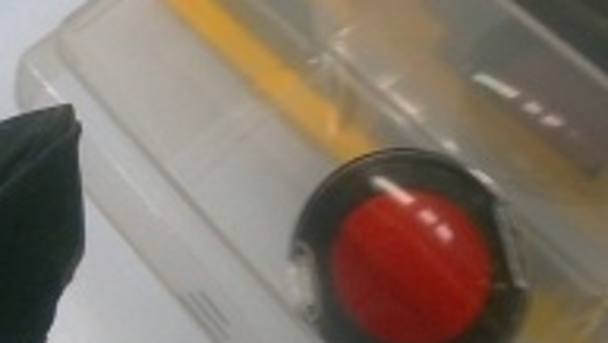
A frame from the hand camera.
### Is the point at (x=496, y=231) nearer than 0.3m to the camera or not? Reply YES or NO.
YES.

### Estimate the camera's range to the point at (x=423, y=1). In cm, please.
Approx. 14.8cm.

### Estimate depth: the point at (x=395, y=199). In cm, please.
Approx. 18.6cm.

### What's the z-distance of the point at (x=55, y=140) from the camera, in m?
Approx. 0.082m.

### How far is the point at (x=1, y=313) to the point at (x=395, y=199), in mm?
Approx. 126mm.

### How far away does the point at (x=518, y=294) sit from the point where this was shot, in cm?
Approx. 18.2cm.

